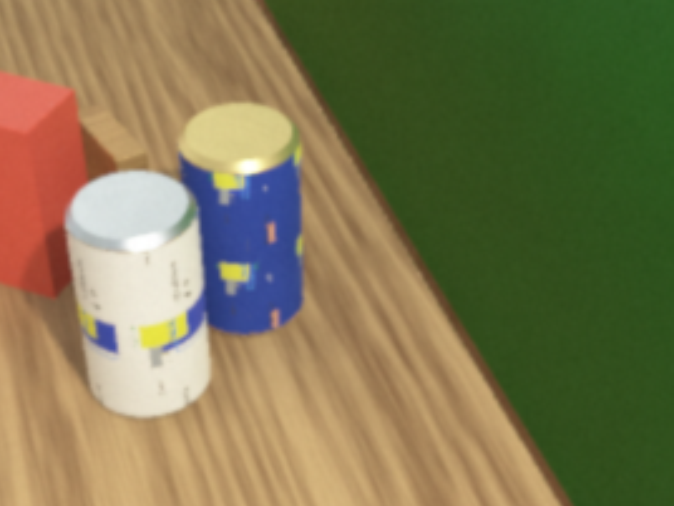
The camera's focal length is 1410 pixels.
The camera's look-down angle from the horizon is 38 degrees.
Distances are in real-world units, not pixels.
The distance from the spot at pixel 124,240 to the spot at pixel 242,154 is 91 millimeters.
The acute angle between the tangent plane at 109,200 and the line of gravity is 90 degrees.
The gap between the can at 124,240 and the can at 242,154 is 17 millimeters.
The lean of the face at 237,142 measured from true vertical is 90 degrees.
